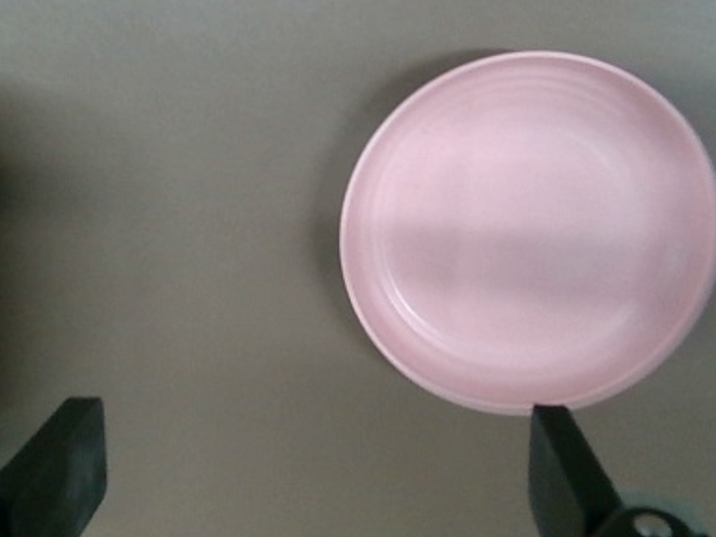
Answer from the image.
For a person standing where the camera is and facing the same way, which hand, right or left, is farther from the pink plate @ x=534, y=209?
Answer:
left
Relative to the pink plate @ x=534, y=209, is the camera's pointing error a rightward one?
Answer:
no
